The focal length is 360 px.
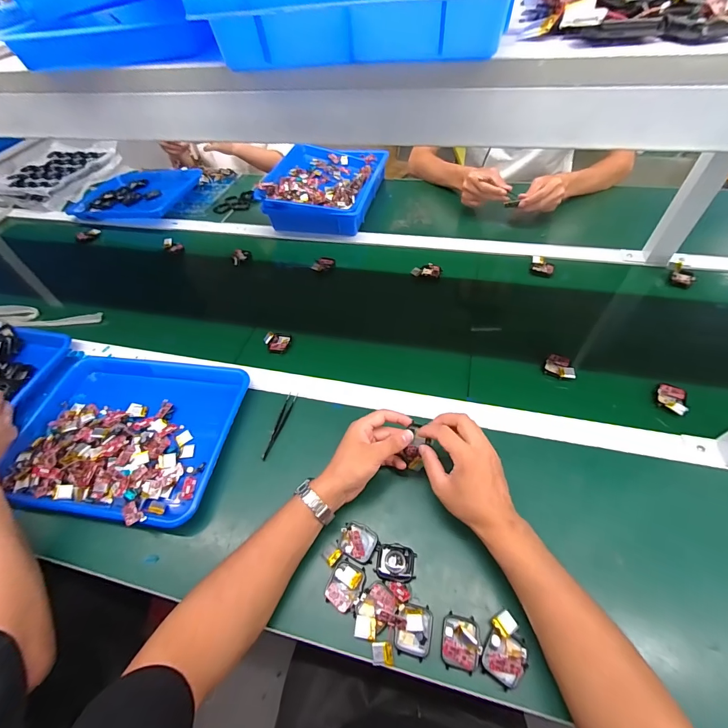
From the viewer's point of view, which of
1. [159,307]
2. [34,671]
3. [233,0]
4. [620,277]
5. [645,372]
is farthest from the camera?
[159,307]

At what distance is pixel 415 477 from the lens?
49.0 centimetres

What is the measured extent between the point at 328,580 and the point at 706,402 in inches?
22.18

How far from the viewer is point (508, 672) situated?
351mm

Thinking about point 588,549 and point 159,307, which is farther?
point 159,307

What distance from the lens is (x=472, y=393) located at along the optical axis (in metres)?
0.568

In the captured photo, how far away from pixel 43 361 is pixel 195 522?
451 mm

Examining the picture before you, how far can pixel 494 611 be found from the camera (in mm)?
389

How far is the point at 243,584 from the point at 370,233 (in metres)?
0.732

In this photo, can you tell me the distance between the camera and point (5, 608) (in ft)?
1.252

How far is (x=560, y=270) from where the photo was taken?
713 mm

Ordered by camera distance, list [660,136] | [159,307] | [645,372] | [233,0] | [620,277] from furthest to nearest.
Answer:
[159,307], [645,372], [620,277], [660,136], [233,0]

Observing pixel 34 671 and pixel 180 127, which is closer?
pixel 180 127

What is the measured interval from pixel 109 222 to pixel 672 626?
1377 mm

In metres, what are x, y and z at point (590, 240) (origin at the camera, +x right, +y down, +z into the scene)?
(0.576, -0.316, 0.911)

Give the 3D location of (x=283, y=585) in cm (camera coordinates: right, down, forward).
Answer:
(-9.0, 24.7, 39.8)

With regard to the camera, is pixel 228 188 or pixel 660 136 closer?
pixel 660 136

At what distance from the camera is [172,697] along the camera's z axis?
12.74 inches

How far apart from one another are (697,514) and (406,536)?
339 millimetres

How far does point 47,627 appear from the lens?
0.406 metres

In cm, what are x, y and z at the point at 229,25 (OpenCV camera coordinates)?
(-8.9, -22.4, 23.6)

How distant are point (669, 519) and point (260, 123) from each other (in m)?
0.609

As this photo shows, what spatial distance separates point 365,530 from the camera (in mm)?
446
